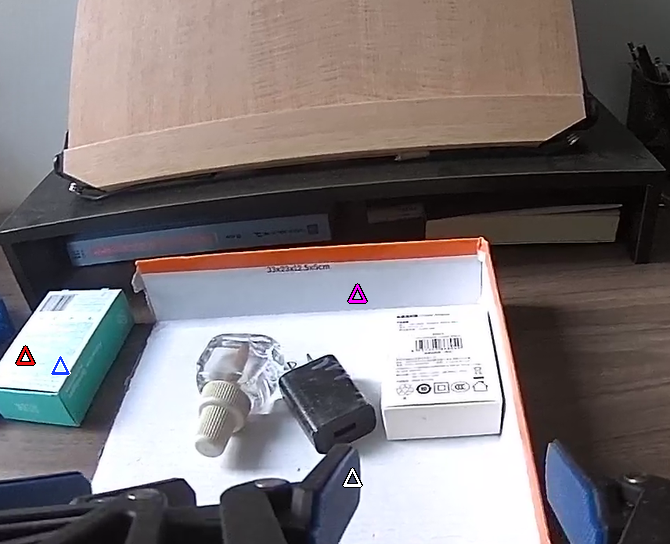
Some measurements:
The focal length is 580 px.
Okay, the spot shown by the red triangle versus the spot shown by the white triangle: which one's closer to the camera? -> the spot shown by the white triangle
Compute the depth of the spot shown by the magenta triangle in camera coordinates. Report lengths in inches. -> 14.2 inches
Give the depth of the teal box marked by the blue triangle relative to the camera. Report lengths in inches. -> 12.7 inches
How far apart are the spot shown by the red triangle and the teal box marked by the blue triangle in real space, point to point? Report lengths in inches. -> 1.4 inches
